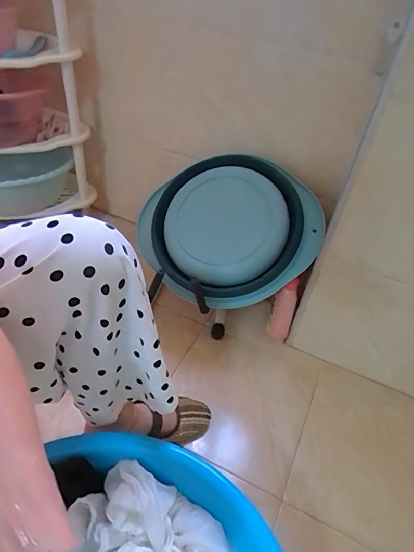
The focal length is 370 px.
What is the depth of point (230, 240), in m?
0.819
